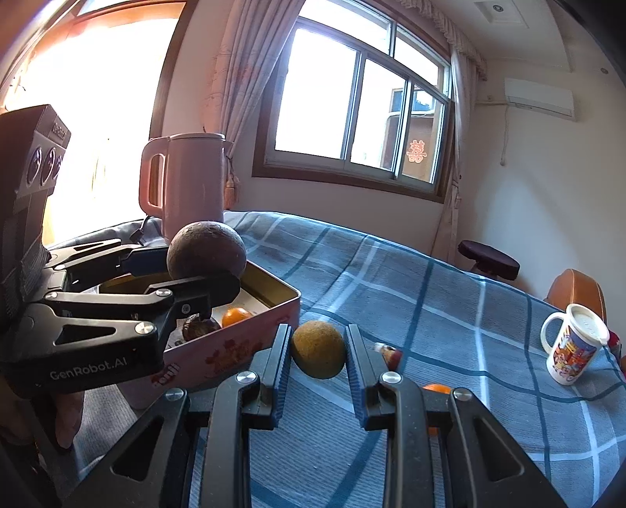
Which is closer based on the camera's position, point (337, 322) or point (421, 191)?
point (337, 322)

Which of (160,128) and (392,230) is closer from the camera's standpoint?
(160,128)

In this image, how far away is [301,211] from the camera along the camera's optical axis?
4.455 feet

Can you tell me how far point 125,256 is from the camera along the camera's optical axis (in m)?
0.124

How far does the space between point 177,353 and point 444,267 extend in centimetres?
39.6

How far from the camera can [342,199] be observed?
4.817 feet

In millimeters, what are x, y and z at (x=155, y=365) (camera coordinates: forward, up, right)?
(69, -35, -59)

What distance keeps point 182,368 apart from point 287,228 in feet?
1.177

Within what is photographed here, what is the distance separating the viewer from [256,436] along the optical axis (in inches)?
5.41

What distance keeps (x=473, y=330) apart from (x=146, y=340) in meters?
0.373

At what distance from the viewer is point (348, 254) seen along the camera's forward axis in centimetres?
41.5

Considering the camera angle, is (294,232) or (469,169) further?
(469,169)

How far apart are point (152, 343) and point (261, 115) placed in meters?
1.244

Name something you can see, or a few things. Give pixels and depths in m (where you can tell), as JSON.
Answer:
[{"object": "lidded printed mug", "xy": [573, 344]}, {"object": "small orange", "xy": [438, 389]}, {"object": "tan-brown round fruit", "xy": [319, 348], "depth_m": 0.100}, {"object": "box", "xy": [273, 308]}]

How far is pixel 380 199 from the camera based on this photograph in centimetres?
163.5

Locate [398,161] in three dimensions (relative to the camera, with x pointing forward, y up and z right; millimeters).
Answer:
(1657, 834, 638)

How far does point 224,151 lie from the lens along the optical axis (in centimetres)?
42.0

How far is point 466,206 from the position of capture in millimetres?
2094
